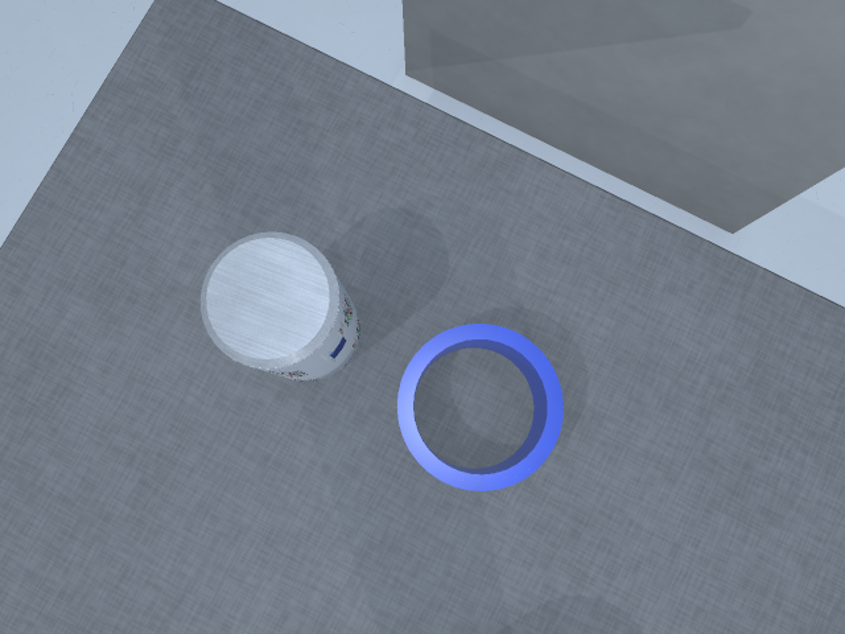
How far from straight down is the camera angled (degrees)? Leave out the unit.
8
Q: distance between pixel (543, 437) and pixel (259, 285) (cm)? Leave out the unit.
18
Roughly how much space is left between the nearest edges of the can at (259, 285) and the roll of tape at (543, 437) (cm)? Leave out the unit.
4
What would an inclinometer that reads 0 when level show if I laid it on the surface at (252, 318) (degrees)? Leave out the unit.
0
